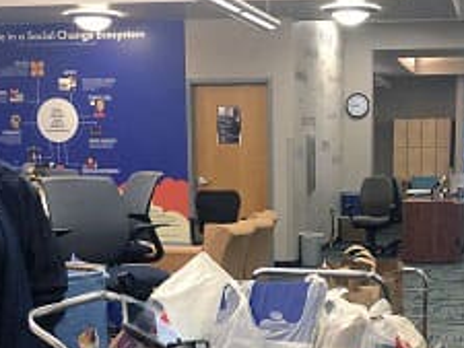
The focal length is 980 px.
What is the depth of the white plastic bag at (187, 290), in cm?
220.3
